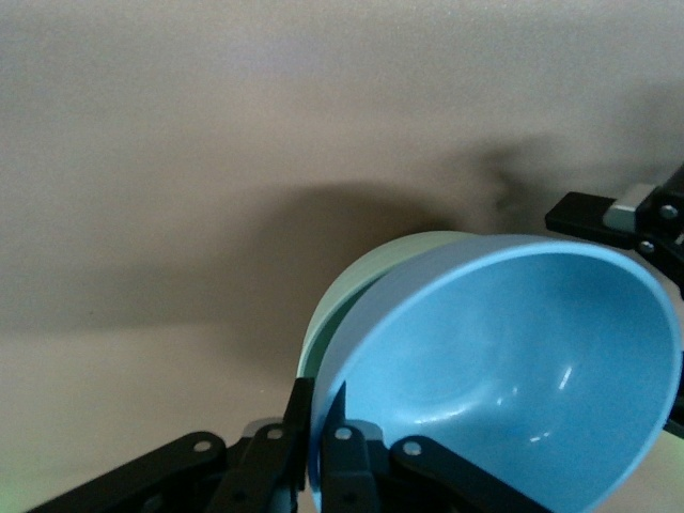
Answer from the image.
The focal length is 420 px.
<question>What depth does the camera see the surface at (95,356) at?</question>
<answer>22.5 centimetres.</answer>
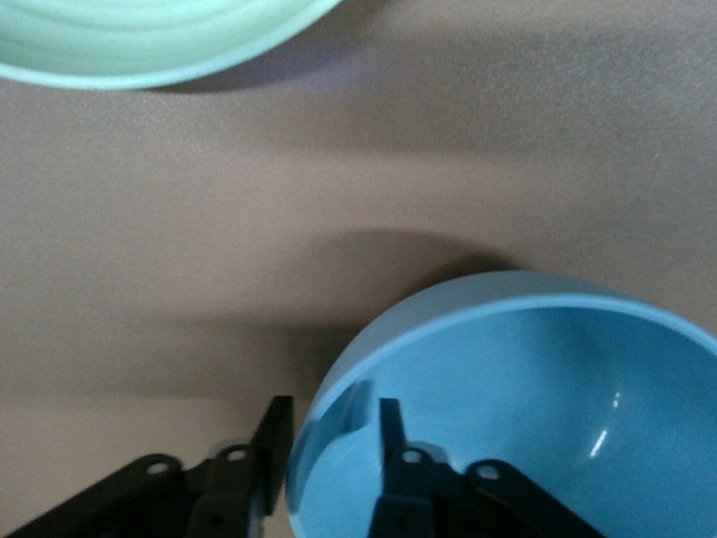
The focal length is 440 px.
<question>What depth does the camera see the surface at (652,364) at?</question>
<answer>13.2 centimetres.</answer>
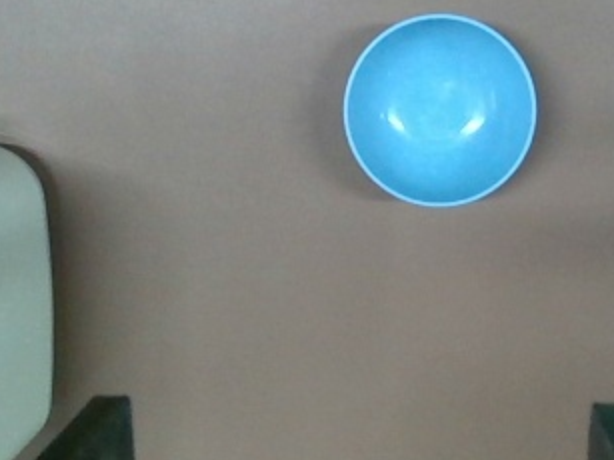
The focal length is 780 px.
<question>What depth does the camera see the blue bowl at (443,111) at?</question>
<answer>56.9 centimetres.</answer>
